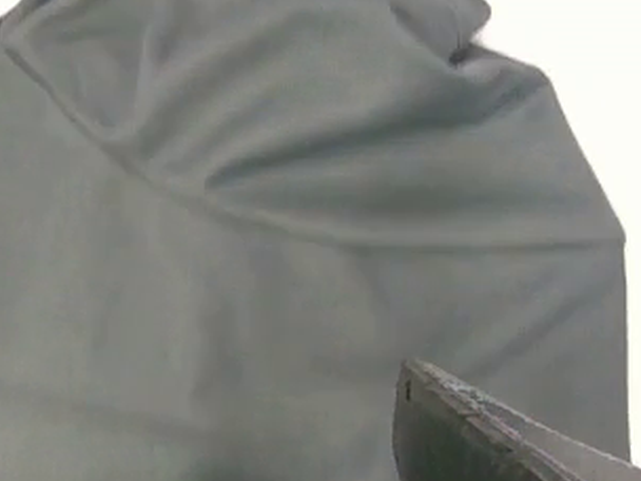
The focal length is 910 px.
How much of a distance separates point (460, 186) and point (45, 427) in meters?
0.139

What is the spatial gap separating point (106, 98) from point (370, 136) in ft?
0.259

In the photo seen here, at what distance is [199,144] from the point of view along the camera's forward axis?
0.271 meters

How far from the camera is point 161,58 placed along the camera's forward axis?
0.274 m

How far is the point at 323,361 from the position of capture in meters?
0.264

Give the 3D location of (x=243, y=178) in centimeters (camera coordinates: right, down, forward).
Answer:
(-2.3, -1.8, 27.0)

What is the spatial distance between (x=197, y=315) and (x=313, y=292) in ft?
0.112

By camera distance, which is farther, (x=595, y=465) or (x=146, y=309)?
(x=146, y=309)

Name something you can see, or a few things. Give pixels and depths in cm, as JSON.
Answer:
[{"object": "shirt", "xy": [129, 300], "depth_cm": 26.3}]

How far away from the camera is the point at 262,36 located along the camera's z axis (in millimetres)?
277

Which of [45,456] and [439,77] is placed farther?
[439,77]

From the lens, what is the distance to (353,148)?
10.78 inches

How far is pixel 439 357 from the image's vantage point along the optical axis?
26.7 cm

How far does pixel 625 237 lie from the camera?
0.903 feet

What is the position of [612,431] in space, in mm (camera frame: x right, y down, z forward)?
(78, 52, 267)

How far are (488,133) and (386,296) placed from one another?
0.180 feet

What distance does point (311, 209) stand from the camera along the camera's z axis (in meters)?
0.270
